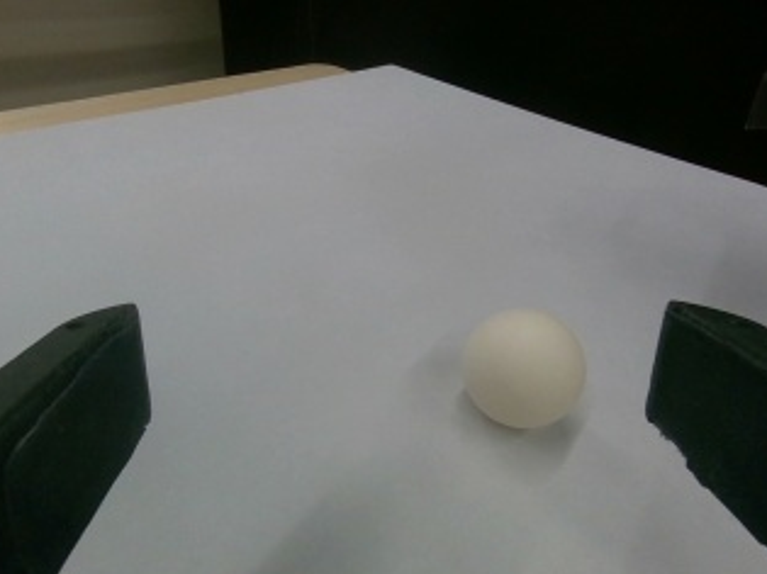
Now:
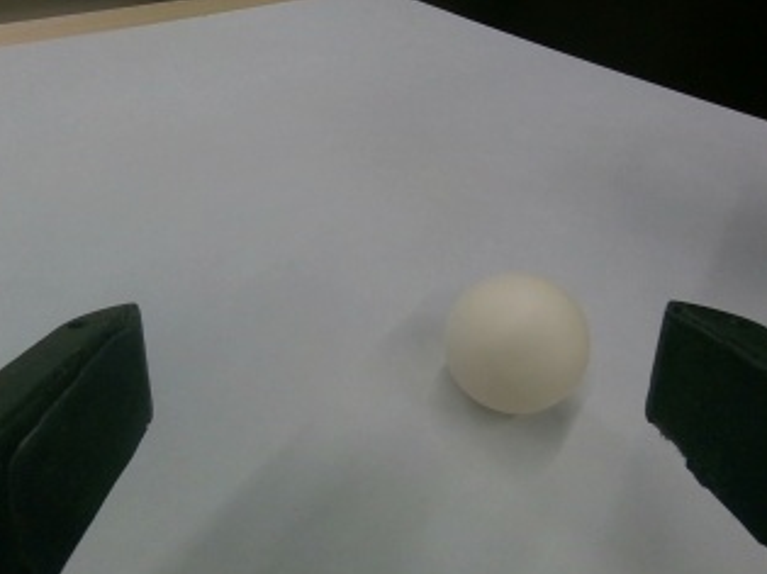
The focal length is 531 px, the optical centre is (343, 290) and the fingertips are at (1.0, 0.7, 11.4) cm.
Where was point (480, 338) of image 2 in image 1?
[493, 361]
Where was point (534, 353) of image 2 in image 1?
[539, 372]
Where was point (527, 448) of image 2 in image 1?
[535, 460]
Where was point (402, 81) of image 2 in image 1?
[419, 149]
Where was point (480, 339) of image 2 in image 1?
[493, 361]
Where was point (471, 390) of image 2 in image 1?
[486, 408]
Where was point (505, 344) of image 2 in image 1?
[514, 365]
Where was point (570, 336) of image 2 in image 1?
[570, 359]
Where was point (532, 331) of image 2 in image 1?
[536, 354]
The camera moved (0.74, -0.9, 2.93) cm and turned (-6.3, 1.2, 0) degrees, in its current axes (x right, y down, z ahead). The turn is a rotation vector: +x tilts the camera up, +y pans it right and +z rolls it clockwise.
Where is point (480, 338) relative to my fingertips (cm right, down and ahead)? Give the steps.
Match in image 1: (493, 361)
Lens distortion: small
With the camera's turn undone = (493, 361) rotated by (6.3, -1.2, 0) degrees = (480, 302)
Parallax in y = 302 - 338 = -36 px
Pixels from centre = 302 - 290 = 12 px
Depth = (focal length * move down - pixels from centre * move ahead) / parallax = (531 * (-0.9) - 12 * 2.93) / (-36) = (-477.9 - 35.16) / (-36) = -513.06 / (-36) = 14.3 cm
Right of the camera = (x - centre x) * depth / focal length = (480 - 343) * 14.3 / 531 = 3.7 cm
Down from the camera = (y - centre y) * depth / focal length = (338 - 290) * 14.3 / 531 = 1.3 cm
Offset = (right, down, depth) - fingertips = (3.7, 1.3, 14.3) - (1.0, 0.7, 11.4) = (2.7, 0.6, 2.9) cm
Would closing now pinch that exact spot? no
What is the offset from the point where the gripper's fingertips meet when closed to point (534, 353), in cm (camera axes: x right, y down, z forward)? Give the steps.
Match in image 1: (539, 372)
Lens distortion: small
With the camera's turn undone = (539, 372) rotated by (6.3, -1.2, 0) degrees = (524, 313)
Parallax in y = 313 - 353 = -40 px
Pixels from centre = 313 - 290 = 23 px
Depth = (focal length * move down - pixels from centre * move ahead) / parallax = (531 * (-0.9) - 23 * 2.93) / (-40) = (-477.9 - 67.39) / (-40) = -545.29 / (-40) = 13.6 cm
Right of the camera = (x - centre x) * depth / focal length = (534 - 343) * 13.6 / 531 = 4.9 cm
Down from the camera = (y - centre y) * depth / focal length = (353 - 290) * 13.6 / 531 = 1.6 cm
Offset = (right, down, depth) - fingertips = (4.9, 1.6, 13.6) - (1.0, 0.7, 11.4) = (3.9, 0.9, 2.2) cm
Would closing now pinch that exact spot? no
